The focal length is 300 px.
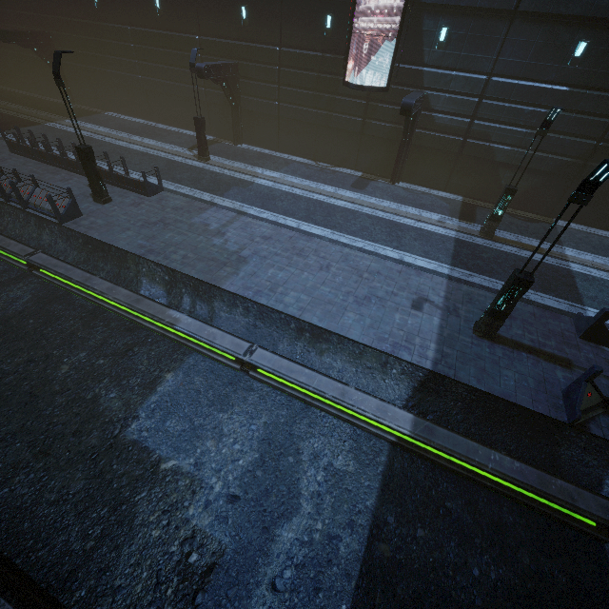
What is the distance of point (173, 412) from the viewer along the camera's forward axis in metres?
8.51

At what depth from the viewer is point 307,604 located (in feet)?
19.4

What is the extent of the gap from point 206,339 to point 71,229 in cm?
864

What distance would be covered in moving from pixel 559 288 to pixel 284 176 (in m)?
15.3

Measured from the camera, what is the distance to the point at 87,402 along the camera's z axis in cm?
852

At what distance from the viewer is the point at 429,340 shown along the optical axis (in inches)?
387

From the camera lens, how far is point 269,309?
10.4 m

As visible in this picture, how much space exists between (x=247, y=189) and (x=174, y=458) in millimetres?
14062

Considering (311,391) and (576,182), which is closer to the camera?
(311,391)

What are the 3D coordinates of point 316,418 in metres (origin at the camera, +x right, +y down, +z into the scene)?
(0.34, 3.26, 8.73)

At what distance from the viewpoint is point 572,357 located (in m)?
9.80

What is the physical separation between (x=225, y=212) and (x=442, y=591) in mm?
15170

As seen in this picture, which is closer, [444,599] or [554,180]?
[444,599]

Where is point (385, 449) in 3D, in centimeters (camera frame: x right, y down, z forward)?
(220, 392, 823)

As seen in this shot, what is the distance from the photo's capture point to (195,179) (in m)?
17.7

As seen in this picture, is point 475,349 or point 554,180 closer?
point 475,349

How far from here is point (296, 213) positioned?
51.0 feet

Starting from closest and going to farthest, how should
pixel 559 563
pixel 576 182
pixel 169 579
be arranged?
pixel 169 579 → pixel 559 563 → pixel 576 182

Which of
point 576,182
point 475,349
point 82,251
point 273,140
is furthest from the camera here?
point 273,140

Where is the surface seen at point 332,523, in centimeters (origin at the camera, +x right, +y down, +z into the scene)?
(64, 498, 691)

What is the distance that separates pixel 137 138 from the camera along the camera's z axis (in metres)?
22.1

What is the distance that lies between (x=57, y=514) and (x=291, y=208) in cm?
1412

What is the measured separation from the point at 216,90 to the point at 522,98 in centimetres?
1899
